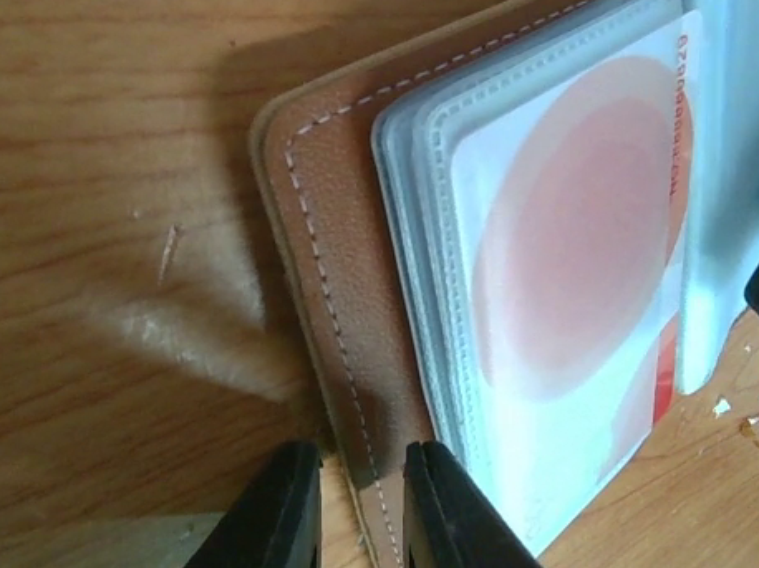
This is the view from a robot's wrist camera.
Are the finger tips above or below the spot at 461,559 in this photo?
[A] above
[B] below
[A]
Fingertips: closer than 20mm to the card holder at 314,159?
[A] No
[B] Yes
[A]
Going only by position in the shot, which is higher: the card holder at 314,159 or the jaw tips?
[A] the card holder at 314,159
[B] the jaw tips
[A]
